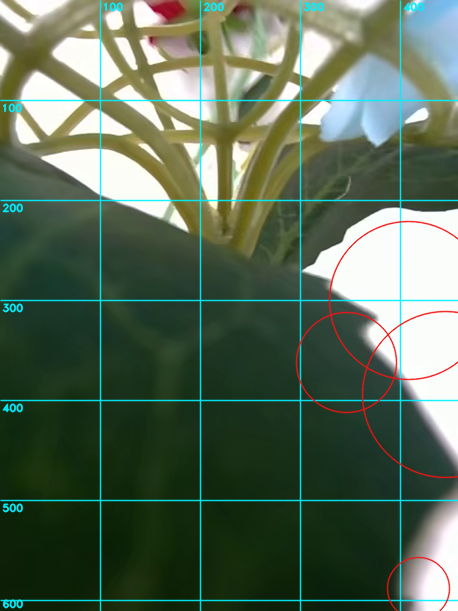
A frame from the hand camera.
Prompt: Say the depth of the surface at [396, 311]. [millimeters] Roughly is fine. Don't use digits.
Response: Two hundred sixty-one millimetres.

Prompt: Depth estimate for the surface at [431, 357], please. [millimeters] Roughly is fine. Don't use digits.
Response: Two hundred sixty-four millimetres.

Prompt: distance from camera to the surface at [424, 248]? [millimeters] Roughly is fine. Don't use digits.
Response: Two hundred forty-eight millimetres.

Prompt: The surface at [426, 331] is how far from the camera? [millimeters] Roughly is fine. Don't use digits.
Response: Two hundred sixty millimetres.

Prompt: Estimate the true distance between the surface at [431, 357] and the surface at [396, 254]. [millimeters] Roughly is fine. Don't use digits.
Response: Seventy-nine millimetres.

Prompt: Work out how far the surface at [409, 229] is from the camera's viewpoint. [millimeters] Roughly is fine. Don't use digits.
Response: Two hundred forty-six millimetres.

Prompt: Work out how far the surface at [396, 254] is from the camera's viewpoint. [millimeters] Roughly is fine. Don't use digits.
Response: Two hundred fifty-two millimetres.

